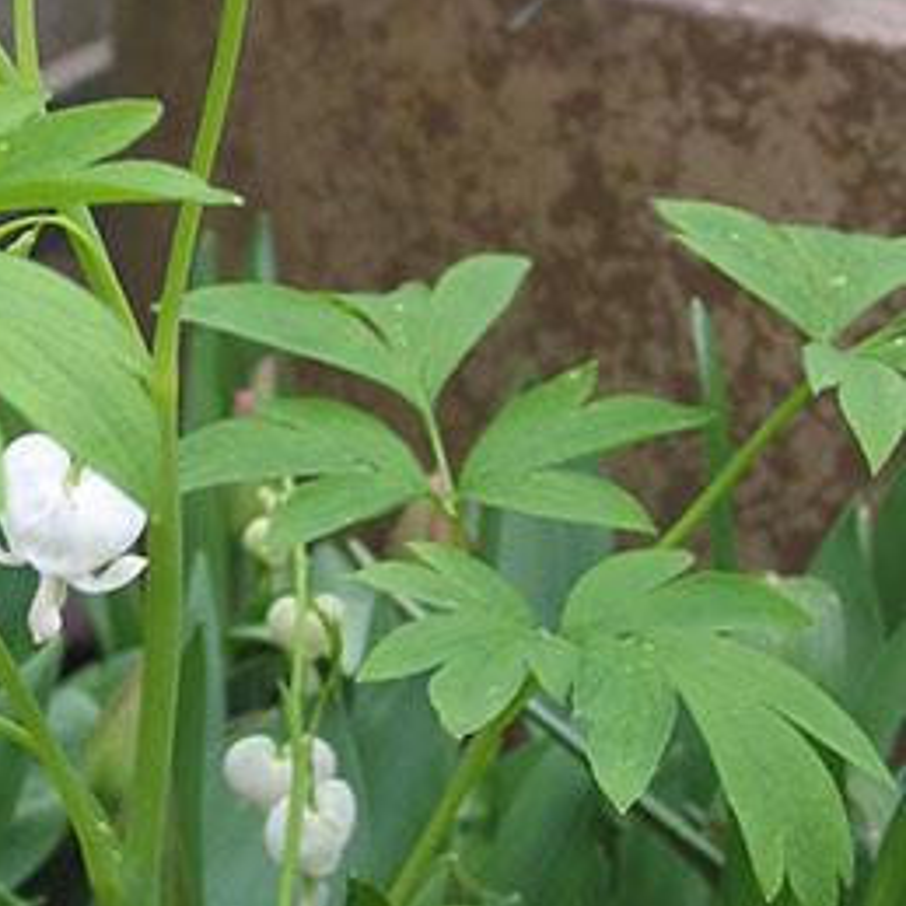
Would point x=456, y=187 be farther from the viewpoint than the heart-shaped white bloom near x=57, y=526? yes
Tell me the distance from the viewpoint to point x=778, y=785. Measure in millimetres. 1055 millimetres
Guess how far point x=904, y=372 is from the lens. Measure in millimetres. 1124 millimetres
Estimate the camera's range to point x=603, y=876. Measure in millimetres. 1421 millimetres
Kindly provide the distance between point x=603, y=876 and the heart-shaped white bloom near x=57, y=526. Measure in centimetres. 39.3 centimetres
